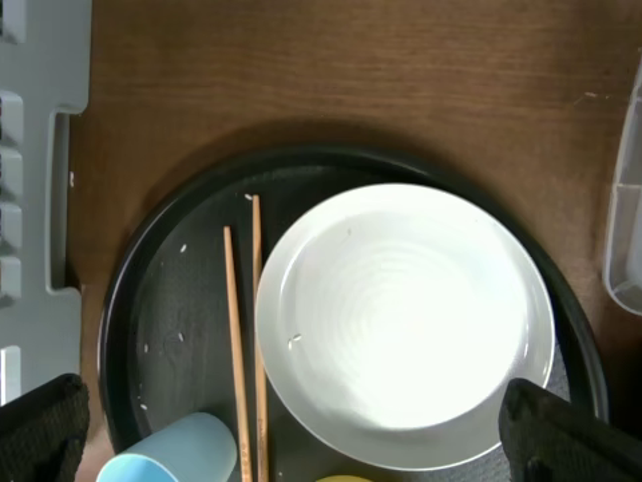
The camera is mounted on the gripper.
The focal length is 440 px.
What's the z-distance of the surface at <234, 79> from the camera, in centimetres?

Maybe 31.8 centimetres.

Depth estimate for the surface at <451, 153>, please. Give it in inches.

About 11.2 inches from the camera.

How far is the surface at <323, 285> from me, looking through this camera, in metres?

The camera is 0.309 metres from the surface at <323, 285>.

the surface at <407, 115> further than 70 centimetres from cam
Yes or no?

No

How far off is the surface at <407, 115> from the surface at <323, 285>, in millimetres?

It's about 128 millimetres.

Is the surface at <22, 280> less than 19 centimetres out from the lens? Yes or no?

No

